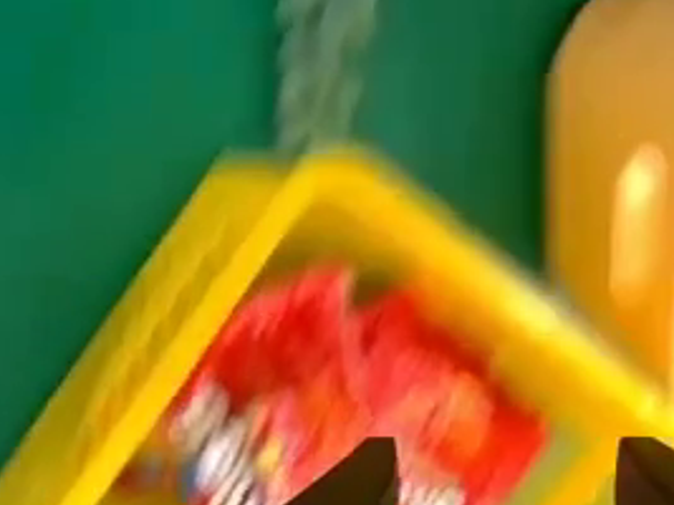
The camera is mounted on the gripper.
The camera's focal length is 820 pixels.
Pixel (132, 3) vs pixel (238, 238), which is nearer the lens?
=> pixel (238, 238)
Pixel (238, 385) vs pixel (629, 1), which is nearer the lens?
=> pixel (238, 385)
What's the distance from my viewpoint to pixel (11, 190)?
=> around 156 millimetres
How much distance separates the camera from pixel (291, 84)?
=> around 165 millimetres
need distance pixel (629, 1) to pixel (11, 190)
=> around 131 millimetres
Estimate, in the real 3D scene, the distance from pixel (132, 3) to pixel (238, 385).
=> around 71 millimetres
Distance, pixel (291, 84) to pixel (271, 165)?
=> around 18 millimetres
Pixel (271, 165) — depth?
=> around 175 millimetres
